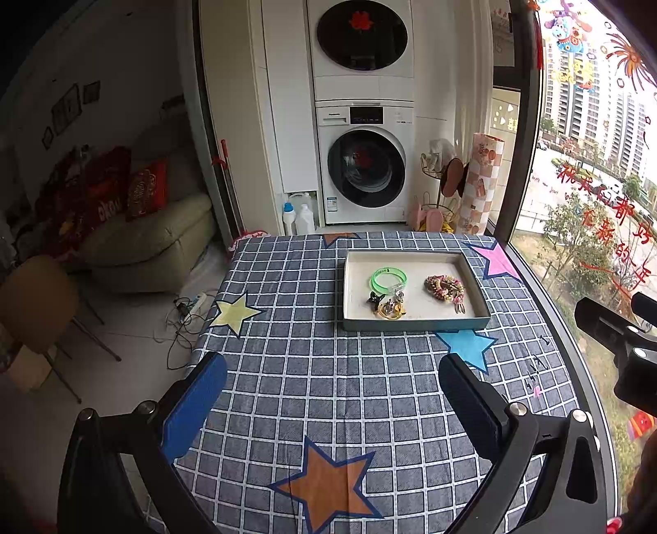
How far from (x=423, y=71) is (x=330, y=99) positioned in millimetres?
619

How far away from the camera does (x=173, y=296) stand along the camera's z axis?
1346mm

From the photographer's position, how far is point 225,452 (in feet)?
0.979

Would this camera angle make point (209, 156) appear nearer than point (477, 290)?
No

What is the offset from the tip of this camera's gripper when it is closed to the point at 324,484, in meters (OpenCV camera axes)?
(-0.010, 0.244, 0.136)

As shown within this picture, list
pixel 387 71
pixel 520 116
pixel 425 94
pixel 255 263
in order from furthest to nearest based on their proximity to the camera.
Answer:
pixel 425 94, pixel 387 71, pixel 520 116, pixel 255 263

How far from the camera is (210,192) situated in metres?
1.287

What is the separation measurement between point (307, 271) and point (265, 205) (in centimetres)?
90.2

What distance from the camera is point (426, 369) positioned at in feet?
1.283

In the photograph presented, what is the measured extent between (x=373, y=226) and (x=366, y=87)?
37.96 inches

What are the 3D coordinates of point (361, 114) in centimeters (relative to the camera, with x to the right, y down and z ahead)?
(17.6, -96.8, 124.3)

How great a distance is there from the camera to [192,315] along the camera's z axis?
122.9cm

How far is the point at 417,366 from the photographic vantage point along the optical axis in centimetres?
39.7

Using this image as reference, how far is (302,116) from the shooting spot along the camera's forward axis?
50.12 inches

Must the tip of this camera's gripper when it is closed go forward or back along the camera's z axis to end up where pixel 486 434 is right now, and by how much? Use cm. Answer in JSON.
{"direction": "back", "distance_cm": 6.7}

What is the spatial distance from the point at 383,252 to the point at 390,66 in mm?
1255

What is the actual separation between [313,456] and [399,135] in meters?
1.584

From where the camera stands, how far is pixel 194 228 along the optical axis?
3.955ft

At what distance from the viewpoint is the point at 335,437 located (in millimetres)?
320

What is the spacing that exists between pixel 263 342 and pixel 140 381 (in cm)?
102.7

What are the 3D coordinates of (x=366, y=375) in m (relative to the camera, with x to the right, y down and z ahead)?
(0.057, 0.156, 0.394)

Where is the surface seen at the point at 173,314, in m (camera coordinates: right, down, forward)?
(-0.905, 0.190, 1.244)

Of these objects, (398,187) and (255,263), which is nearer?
(255,263)

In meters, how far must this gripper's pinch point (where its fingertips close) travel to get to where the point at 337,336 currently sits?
0.334

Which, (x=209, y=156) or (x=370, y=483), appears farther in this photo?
(x=209, y=156)

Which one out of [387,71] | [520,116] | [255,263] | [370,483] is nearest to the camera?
[370,483]

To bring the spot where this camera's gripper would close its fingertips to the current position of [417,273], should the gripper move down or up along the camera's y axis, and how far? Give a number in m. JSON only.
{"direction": "up", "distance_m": 0.051}
